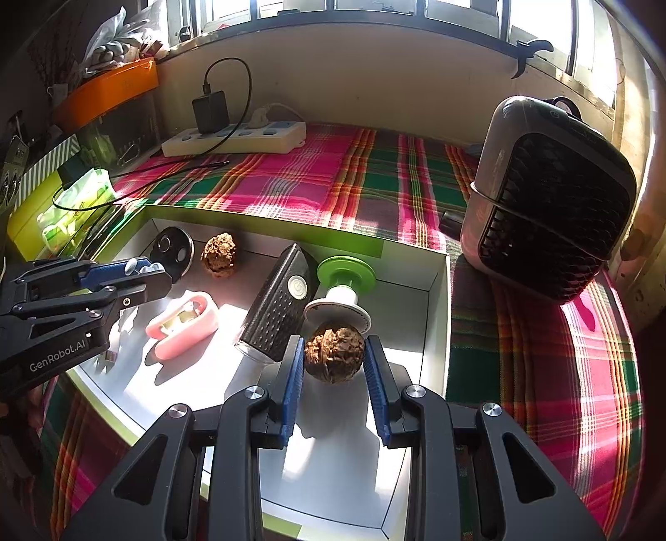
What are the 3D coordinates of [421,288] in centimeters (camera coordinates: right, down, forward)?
(5.8, 0.6, 15.7)

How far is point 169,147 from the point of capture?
1.099ft

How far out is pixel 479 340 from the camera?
138 millimetres

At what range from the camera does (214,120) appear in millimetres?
315

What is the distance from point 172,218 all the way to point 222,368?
132 mm

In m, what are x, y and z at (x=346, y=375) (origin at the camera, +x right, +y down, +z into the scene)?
(0.007, 0.043, 0.109)

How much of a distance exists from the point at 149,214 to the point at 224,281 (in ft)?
0.360

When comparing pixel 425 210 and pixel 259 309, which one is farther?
pixel 425 210

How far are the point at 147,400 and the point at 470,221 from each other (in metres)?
0.237

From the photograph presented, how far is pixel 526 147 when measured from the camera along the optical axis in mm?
94

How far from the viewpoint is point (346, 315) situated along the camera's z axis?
0.121m

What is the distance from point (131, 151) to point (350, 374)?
0.581 metres

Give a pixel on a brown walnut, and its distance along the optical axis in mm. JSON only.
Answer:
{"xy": [335, 353], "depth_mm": 108}

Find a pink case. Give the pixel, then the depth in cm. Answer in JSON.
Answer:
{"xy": [183, 324], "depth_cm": 12.8}

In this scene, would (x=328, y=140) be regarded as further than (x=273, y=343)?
Yes

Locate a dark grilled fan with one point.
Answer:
(550,207)

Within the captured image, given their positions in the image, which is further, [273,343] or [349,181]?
[349,181]

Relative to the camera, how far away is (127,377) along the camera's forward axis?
0.380 ft

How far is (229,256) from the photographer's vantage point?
0.151 metres

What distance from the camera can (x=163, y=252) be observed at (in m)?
0.153
